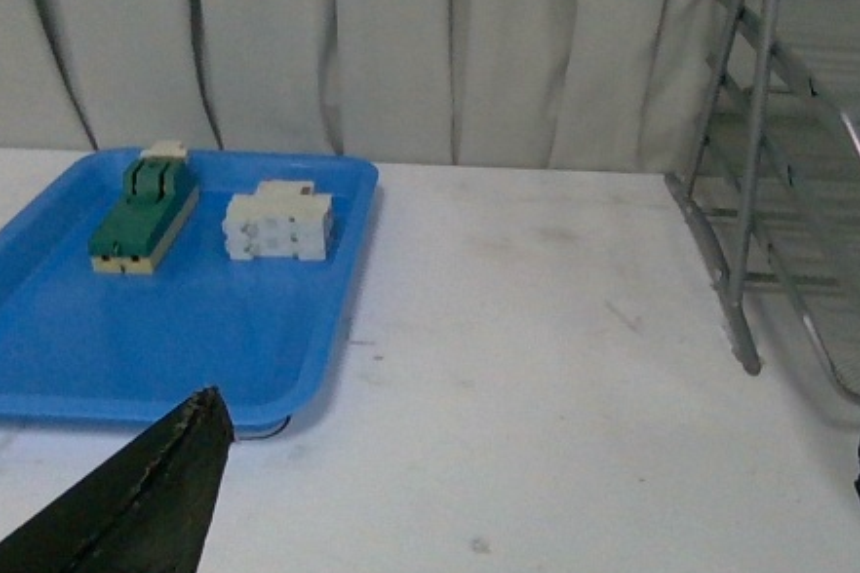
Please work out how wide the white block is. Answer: 7.9 cm.
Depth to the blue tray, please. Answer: 50.9 cm.
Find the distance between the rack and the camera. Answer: 49.0 cm.
